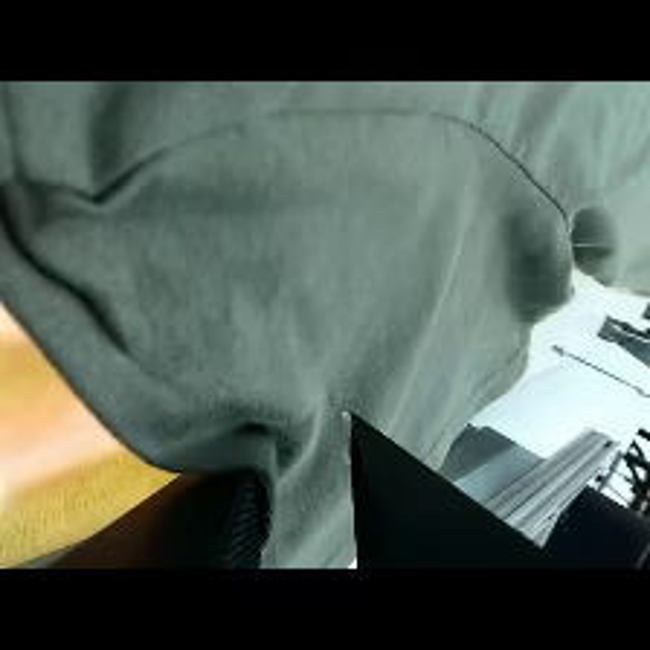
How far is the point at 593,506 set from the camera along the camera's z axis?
62.2cm

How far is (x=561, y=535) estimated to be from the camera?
0.614m

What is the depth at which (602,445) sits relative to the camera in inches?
29.58

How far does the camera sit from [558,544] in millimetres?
615

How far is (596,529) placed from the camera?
0.606m

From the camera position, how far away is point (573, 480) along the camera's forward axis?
63.9cm

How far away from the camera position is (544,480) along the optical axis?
1.958 ft

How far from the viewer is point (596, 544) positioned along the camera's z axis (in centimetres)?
60.0
